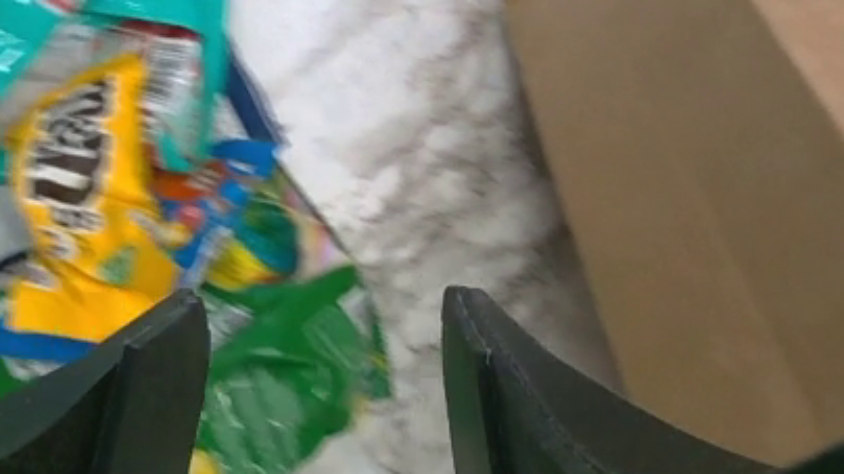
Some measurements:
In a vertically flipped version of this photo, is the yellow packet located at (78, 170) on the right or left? left
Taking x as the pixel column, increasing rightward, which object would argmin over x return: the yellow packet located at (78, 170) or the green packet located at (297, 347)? the yellow packet
